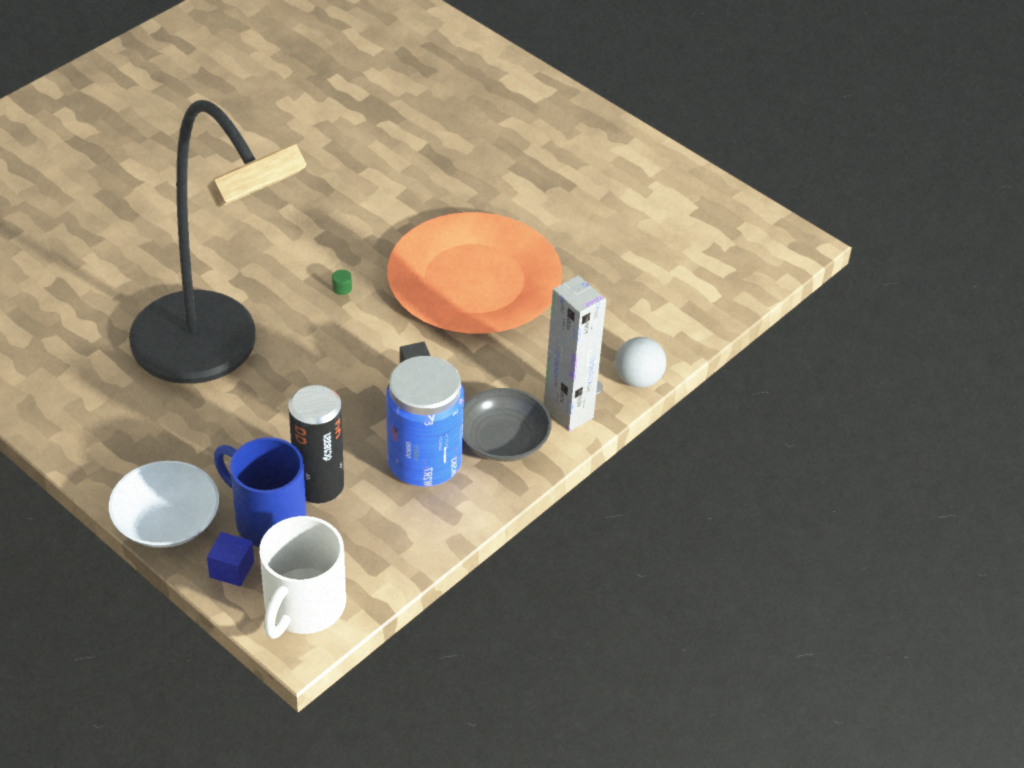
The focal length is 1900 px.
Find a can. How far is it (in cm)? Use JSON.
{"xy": [318, 441], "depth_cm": 192.0}
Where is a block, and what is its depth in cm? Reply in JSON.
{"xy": [230, 559], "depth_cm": 190.0}
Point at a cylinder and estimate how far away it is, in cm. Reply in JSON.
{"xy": [342, 282], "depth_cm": 219.6}
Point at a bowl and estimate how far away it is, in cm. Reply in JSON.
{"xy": [505, 424], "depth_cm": 207.9}
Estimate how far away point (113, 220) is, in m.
2.282
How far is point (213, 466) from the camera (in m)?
2.026
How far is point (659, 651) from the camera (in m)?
2.755
